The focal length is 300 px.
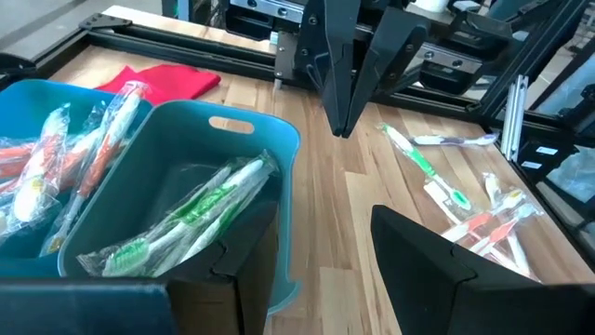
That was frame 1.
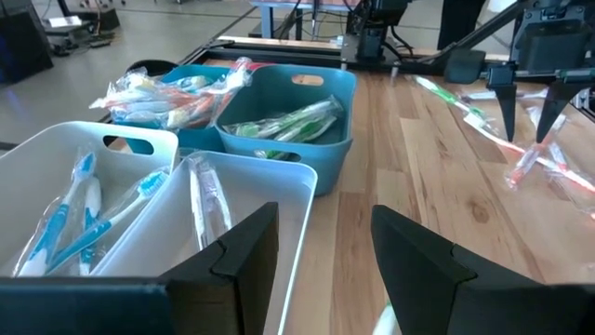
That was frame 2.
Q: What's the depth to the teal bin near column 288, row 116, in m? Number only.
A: 0.373
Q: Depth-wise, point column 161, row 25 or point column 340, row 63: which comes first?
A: point column 340, row 63
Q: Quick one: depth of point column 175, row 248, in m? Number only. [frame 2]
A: 0.267
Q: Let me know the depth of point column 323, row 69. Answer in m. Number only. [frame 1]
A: 0.189
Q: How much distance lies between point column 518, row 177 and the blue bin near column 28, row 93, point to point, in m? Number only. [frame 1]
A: 0.663
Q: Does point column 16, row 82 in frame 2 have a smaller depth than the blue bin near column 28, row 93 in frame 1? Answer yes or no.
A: no
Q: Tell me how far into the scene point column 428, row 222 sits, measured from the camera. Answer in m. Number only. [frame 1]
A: 0.368
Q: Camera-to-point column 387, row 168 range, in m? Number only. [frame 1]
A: 0.429
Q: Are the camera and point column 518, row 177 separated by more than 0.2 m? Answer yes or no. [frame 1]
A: yes
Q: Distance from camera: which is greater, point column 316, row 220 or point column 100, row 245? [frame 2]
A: point column 316, row 220
